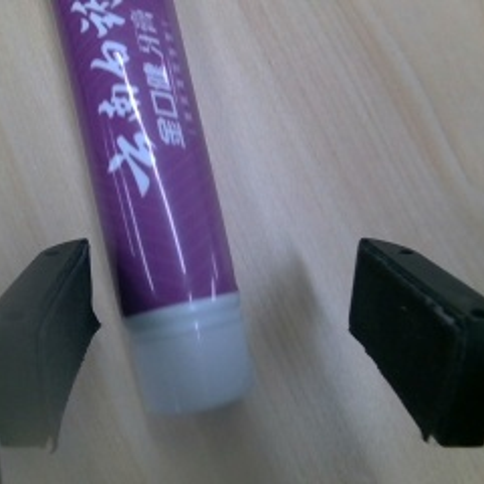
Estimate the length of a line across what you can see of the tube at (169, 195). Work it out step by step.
True size ≈ 2.7 cm
Endpoints: (100, 211), (214, 186)
Size in the image = √((214 − 100)² + (211 − 186)²) = 117 px
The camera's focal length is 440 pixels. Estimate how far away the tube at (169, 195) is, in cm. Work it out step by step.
Depth = focal length × true size ÷ size in the image = 440 × 2.7 ÷ 117 = 10.2 cm
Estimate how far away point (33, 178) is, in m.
0.127
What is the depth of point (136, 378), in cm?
12.6
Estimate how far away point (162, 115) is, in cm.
10.0
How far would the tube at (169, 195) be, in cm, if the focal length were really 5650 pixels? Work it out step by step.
Depth = focal length × true size ÷ size in the image = 5650 × 2.7 ÷ 117 = 130.4 cm
